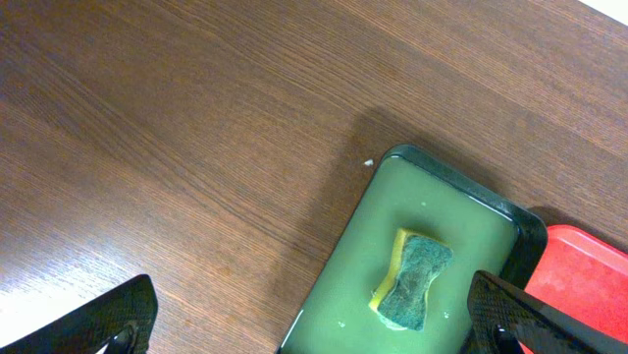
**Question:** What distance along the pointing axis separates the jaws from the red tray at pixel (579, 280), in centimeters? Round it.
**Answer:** About 20 cm

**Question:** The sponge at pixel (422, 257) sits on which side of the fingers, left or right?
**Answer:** Right

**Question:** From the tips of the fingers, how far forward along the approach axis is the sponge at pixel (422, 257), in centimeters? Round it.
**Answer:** About 19 cm

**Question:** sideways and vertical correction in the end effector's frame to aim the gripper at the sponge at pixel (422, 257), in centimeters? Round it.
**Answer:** Right: 11 cm, down: 15 cm

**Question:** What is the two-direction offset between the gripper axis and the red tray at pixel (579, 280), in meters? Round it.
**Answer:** Right: 0.30 m, down: 0.19 m

